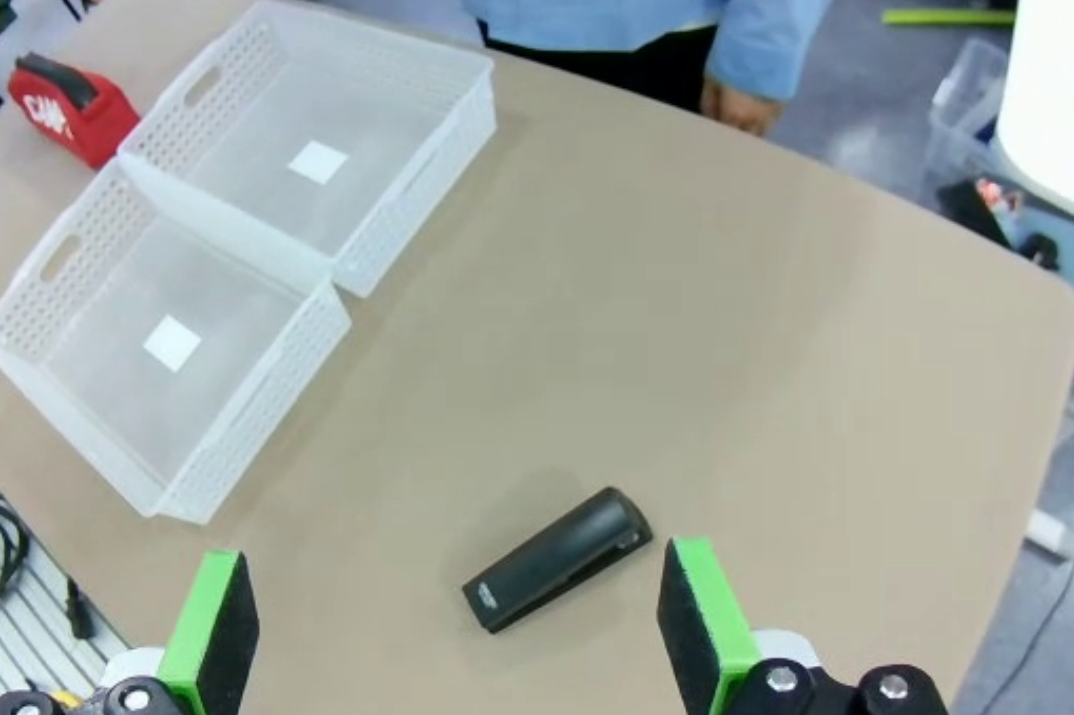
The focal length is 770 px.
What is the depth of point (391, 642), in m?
0.477
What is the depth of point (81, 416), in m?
0.602
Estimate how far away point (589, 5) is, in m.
0.653
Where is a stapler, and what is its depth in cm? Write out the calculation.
Location: (555, 559)
Opposite edges: (475, 615), (639, 506)
Apparent size = √((639 − 475)² + (615 − 506)²) = 197 px
Actual size ≈ 11.6 cm
Depth = focal length × actual size / apparent size = 770 × 11.6 / 197 = 45.3 cm
